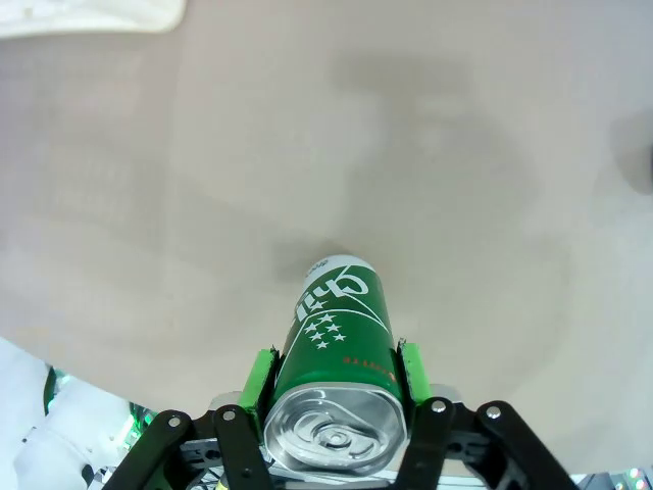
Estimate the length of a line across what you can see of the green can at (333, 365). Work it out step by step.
Actual size ≈ 3.9 cm
Endpoints: (282, 365), (397, 365)
Apparent size = 397 - 282 = 115 px
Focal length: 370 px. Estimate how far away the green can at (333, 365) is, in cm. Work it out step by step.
Depth = focal length × actual size / apparent size = 370 × 3.9 / 115 = 12.5 cm
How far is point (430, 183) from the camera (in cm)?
21.9
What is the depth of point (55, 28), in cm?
18.5
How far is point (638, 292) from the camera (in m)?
0.230
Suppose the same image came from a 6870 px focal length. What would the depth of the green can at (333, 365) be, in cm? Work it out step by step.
Depth = focal length × actual size / apparent size = 6870 × 3.9 / 115 = 233.0 cm
